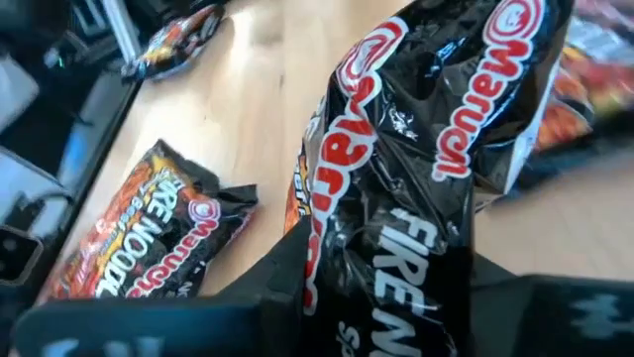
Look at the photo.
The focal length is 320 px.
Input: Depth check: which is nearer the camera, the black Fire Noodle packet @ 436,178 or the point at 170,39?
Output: The black Fire Noodle packet @ 436,178
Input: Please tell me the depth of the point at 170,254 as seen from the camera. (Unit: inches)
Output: 8.0 inches
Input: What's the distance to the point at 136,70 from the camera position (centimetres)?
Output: 42.5 centimetres
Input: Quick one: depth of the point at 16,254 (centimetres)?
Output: 26.7 centimetres
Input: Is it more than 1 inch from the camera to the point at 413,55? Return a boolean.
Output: True
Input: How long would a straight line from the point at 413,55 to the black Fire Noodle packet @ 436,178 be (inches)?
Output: 1.1 inches
